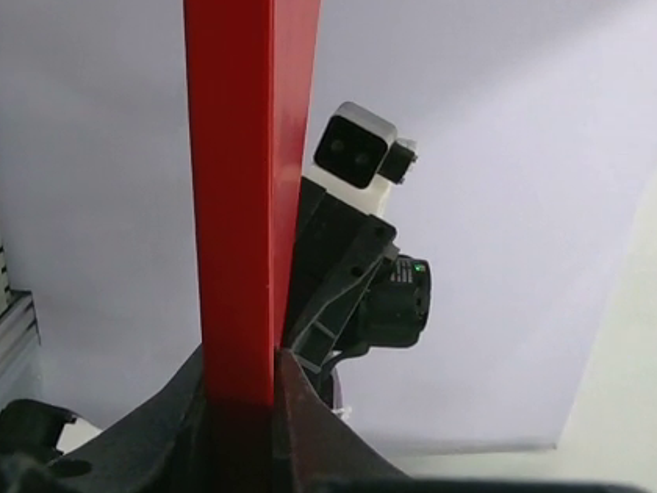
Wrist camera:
Ranking the spot at (563, 352) and the spot at (183, 104) by depth, the farther comes out as the spot at (563, 352).
The spot at (418, 121) appears at a camera distance of 81.5cm.
The spot at (584, 47) appears at a camera distance of 79.0cm.
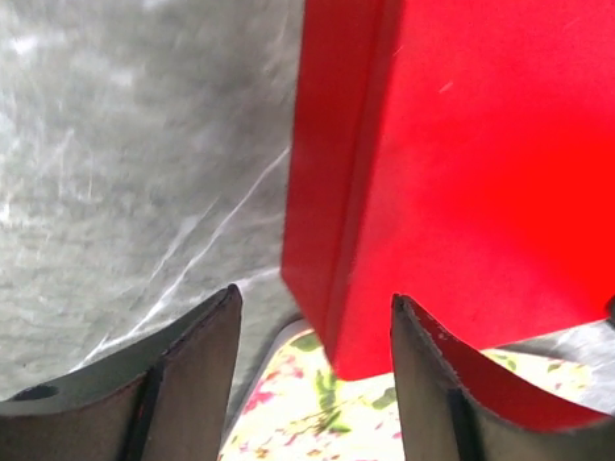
Ranking the spot at (141, 397) and the spot at (99, 148) by depth, the farther comes out as the spot at (99, 148).
The spot at (452, 271) appears at a camera distance of 20.1cm.
The spot at (458, 152) appears at a camera distance of 17.2cm.
